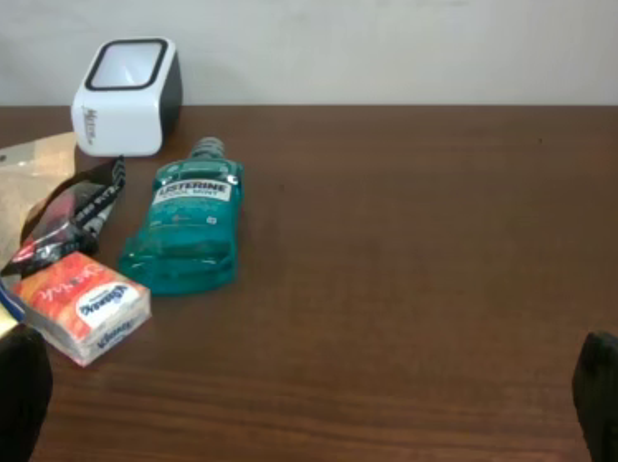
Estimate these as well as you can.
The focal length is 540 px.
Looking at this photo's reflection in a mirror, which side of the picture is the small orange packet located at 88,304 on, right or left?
right
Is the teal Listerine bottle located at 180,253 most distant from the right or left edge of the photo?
right
